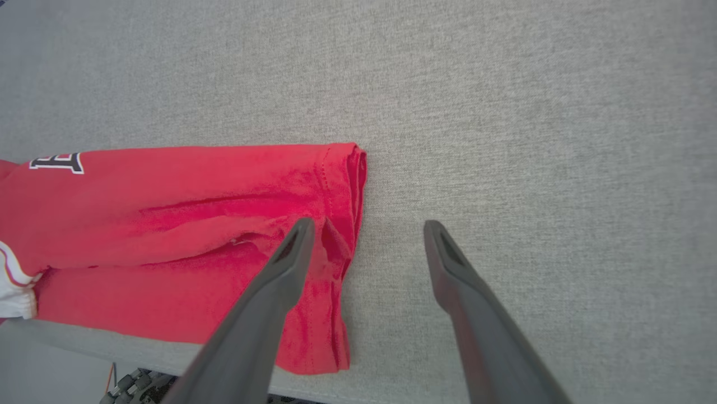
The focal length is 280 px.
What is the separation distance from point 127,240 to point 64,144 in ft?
0.43

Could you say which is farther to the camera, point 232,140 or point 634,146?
point 232,140

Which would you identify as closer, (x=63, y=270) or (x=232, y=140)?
(x=232, y=140)

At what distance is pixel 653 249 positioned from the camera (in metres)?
0.12

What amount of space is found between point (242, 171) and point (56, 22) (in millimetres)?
332

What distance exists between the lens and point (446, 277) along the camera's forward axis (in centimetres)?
7.8

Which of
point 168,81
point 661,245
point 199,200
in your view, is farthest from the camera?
point 168,81

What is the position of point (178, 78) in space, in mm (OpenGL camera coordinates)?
(-132, 90, -201)

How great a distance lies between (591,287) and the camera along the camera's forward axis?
0.404ft

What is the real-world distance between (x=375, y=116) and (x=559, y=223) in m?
0.11

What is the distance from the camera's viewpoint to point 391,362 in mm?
149

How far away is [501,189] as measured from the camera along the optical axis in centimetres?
13.6

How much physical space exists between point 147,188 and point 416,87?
0.19m

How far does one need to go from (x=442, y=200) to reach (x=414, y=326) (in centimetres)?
6.9

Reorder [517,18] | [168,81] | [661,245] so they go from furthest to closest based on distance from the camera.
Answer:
[168,81] → [517,18] → [661,245]

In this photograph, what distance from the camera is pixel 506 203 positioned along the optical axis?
0.14 meters

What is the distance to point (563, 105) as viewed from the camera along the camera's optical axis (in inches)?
5.19

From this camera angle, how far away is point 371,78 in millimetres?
160

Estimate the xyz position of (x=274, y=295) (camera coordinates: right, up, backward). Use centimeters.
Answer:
(-2.2, -2.6, -7.3)

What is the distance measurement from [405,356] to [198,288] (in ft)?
0.45

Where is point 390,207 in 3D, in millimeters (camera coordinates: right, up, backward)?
(19, -4, -151)

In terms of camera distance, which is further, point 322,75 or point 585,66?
point 322,75

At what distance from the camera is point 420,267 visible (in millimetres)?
146
